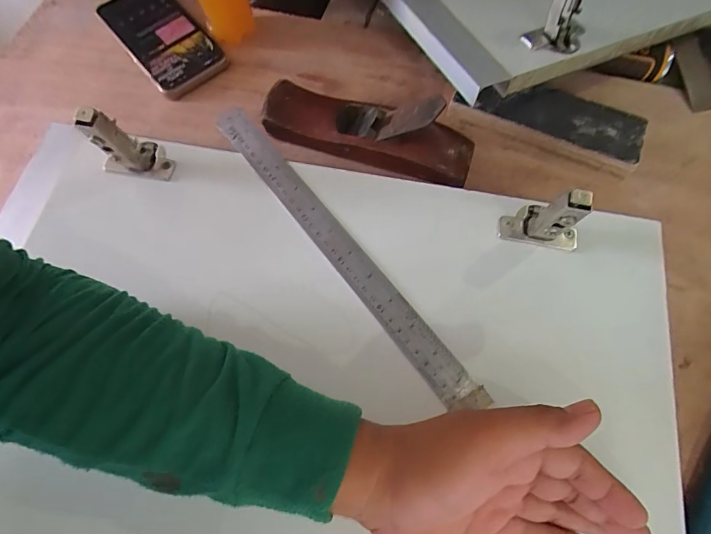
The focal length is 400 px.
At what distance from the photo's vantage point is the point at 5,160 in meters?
0.38

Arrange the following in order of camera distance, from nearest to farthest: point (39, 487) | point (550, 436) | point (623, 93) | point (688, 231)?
1. point (550, 436)
2. point (39, 487)
3. point (688, 231)
4. point (623, 93)

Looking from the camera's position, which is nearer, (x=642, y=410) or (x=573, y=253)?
(x=642, y=410)

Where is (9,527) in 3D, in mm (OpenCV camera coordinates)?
(-222, 167, 254)

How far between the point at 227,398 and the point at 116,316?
0.08 metres

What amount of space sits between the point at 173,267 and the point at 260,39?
0.28 meters

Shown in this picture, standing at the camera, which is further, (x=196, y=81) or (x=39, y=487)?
(x=196, y=81)

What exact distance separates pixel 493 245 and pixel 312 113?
201 millimetres

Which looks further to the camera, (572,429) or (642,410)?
(642,410)

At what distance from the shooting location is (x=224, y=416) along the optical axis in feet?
0.70

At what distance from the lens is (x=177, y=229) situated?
0.33m

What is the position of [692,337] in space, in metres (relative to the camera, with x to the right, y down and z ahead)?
(0.268, 0.056, 0.315)

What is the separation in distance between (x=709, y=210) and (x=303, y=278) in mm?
367

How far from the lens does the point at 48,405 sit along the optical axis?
21.1cm

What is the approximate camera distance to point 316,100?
14.65 inches

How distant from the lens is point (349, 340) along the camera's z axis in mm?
295

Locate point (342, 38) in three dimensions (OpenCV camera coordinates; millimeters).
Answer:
(-15, -256, 445)

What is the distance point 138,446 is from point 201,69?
14.43 inches

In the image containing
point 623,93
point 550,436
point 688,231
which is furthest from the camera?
point 623,93

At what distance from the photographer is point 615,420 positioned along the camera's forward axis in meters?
0.28

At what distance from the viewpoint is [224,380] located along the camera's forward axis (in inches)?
8.76

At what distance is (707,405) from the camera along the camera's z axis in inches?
11.61

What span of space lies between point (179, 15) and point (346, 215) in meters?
0.32
